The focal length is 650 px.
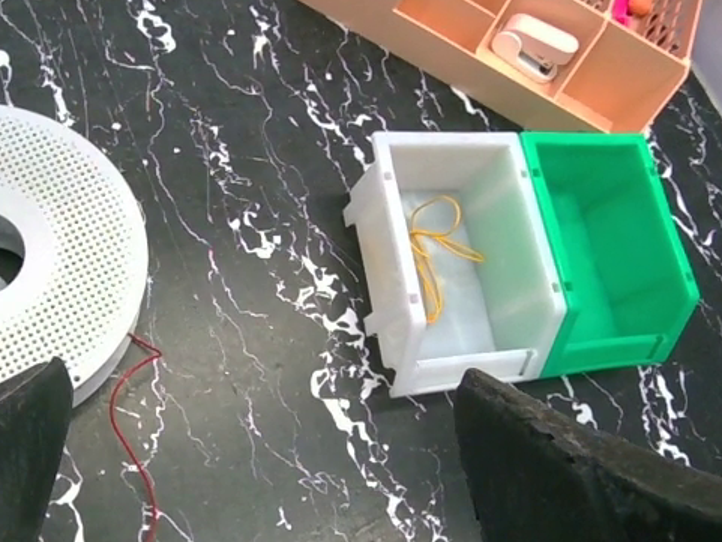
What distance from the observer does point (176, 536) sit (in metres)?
0.400

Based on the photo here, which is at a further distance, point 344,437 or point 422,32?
point 422,32

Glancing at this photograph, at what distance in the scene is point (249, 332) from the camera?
0.464 meters

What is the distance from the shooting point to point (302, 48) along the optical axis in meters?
0.567

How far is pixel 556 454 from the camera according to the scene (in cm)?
10.1

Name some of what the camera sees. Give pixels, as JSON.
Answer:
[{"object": "thin red cable", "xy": [120, 433]}]

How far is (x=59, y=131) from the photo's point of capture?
0.391 metres

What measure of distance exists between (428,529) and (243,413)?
0.512ft

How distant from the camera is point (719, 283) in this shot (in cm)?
65.6

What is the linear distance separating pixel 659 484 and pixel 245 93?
0.497 m

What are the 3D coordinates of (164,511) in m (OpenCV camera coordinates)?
(-0.127, 0.156, 0.402)

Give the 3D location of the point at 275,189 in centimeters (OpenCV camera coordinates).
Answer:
(-6.9, -6.4, 51.2)

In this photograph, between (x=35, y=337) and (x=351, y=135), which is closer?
(x=35, y=337)

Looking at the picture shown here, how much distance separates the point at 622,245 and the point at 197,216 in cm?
35.2

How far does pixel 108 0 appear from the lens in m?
0.512

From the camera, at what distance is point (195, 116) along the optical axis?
507 mm

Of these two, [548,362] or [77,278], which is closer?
[77,278]

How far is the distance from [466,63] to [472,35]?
24 millimetres
